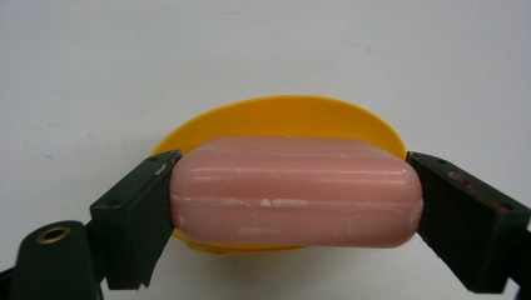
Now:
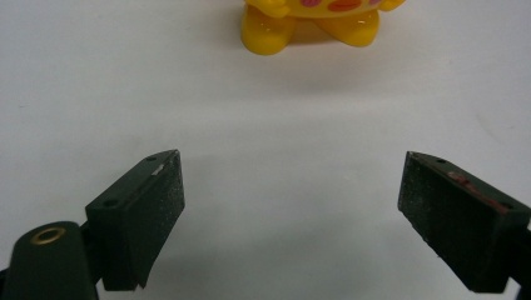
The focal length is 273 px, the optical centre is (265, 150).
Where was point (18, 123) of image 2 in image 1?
out of view
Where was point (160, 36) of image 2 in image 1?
hidden
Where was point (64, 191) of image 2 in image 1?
out of view
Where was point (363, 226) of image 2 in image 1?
out of view
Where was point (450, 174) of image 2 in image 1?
on the gripper
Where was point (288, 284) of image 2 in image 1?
out of view
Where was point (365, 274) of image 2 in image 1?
out of view
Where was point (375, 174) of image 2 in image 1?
out of view
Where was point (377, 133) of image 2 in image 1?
out of view
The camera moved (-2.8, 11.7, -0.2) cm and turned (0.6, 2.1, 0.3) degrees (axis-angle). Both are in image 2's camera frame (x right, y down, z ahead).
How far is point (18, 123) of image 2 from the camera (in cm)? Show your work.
In image 1: out of view, so can't triangulate
Depth by eye ≈ 12.4 cm
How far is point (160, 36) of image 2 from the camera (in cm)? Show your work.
In image 1: hidden, so can't triangulate
Depth by eye ≈ 15.8 cm
